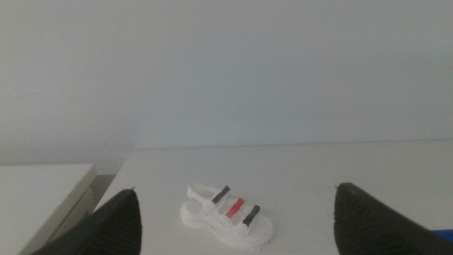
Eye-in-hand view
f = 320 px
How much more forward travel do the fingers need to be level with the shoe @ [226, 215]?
21.9 cm ahead.
